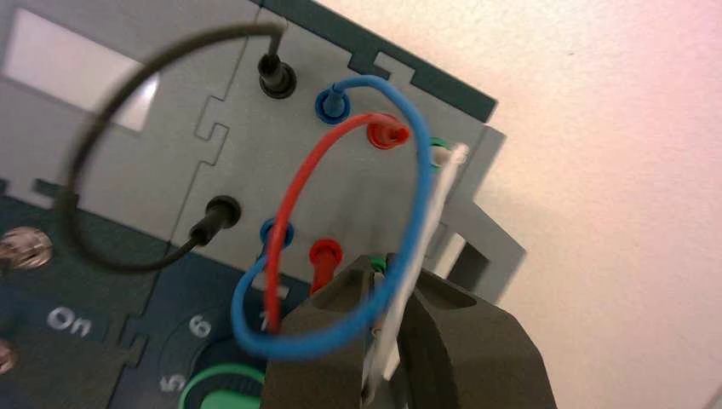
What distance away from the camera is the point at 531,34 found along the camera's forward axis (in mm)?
236

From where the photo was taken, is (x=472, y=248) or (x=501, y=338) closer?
(x=501, y=338)

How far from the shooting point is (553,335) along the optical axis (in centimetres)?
28.7

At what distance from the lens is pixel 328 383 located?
6.9cm

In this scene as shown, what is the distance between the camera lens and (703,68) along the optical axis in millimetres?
252

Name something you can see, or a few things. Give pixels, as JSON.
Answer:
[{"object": "white wire", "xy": [428, 223]}, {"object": "red wire", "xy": [290, 200]}, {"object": "black wire", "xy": [71, 185]}]

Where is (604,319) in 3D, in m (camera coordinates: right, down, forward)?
(0.198, 0.094, 0.289)

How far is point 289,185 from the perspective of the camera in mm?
153

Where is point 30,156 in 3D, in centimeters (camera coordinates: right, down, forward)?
(-12.9, -1.8, 14.0)

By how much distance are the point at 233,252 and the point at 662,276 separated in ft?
1.064

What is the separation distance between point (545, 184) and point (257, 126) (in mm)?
210

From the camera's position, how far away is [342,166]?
0.154 meters

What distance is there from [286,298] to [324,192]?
5.2 cm

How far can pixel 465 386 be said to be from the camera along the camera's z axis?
69 mm

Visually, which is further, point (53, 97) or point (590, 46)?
point (590, 46)

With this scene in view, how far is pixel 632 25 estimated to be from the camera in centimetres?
24.1

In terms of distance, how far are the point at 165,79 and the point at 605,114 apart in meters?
0.274

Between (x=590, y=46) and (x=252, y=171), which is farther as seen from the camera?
(x=590, y=46)
